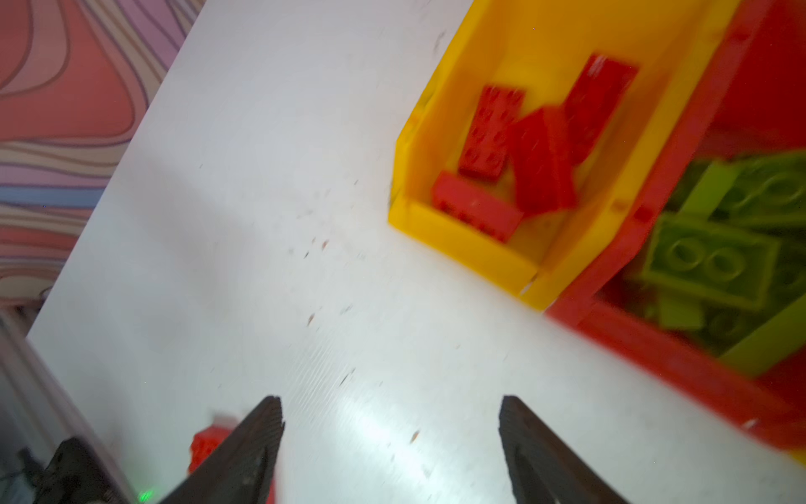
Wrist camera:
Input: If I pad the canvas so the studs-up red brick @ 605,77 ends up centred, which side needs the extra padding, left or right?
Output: right
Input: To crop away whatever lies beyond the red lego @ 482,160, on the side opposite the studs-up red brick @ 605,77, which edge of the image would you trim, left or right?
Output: left
